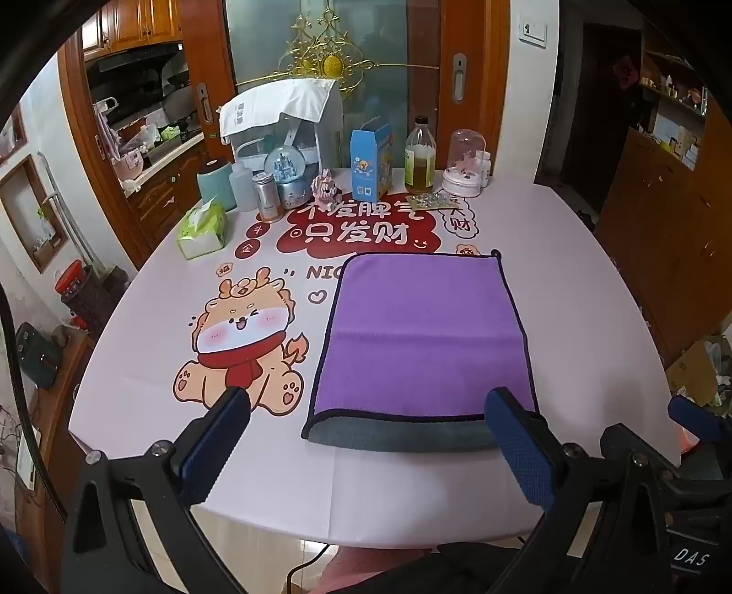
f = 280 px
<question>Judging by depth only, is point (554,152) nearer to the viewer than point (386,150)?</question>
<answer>no</answer>
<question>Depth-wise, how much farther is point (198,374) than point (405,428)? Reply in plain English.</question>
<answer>About 0.064 m.</answer>
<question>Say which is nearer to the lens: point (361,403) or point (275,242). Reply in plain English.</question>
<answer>Point (361,403), it seems.</answer>
